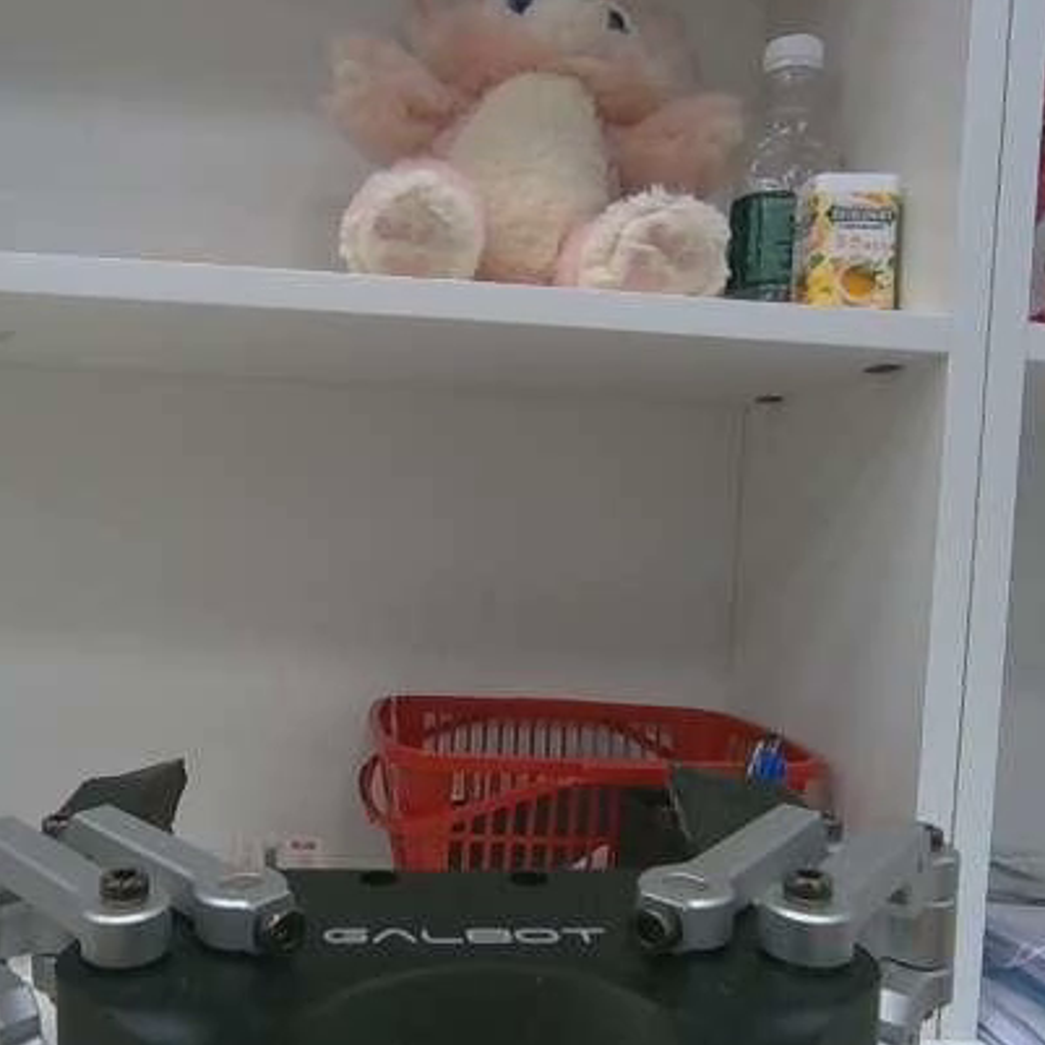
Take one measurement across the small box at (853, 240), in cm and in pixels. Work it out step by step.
Physical size ≈ 4.9 cm
Endpoints: (797, 238), (898, 242)
Apparent size = √((898 - 797)² + (242 - 238)²) = 101 px
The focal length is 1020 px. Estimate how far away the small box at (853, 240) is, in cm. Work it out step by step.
Depth = focal length × physical size / apparent size = 1020 × 4.9 / 101 = 49.5 cm
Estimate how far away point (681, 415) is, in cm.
71.0
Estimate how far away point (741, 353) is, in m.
0.51
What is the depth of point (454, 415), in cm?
70.2
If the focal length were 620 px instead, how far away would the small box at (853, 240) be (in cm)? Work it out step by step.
Depth = focal length × physical size / apparent size = 620 × 4.9 / 101 = 30.1 cm
